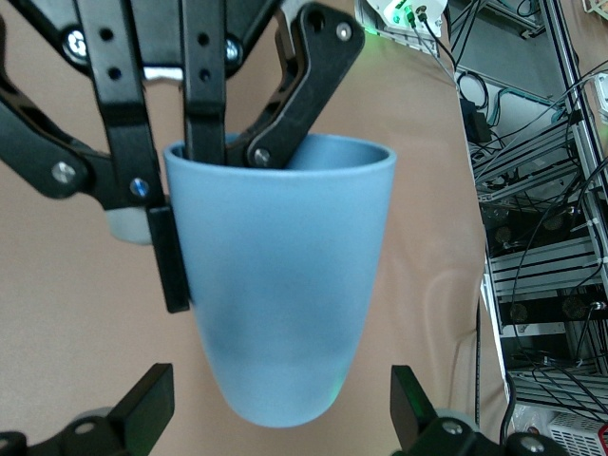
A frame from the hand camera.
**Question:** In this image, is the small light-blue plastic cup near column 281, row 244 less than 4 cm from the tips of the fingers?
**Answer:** No.

